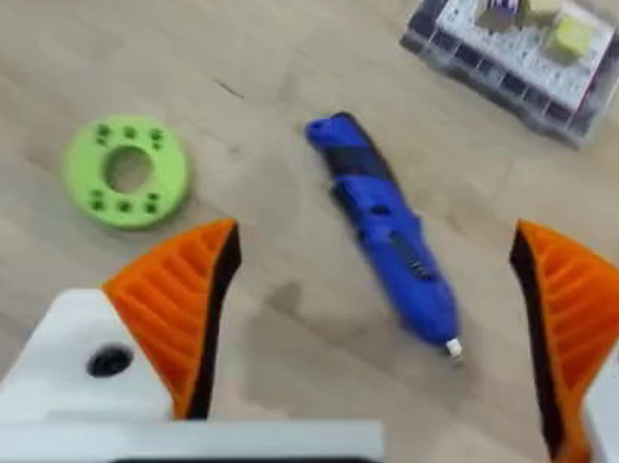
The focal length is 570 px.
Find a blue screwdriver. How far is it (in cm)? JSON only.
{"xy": [383, 219], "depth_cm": 45.0}
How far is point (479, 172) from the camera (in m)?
0.520
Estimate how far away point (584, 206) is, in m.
0.536
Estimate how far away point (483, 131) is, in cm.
52.8
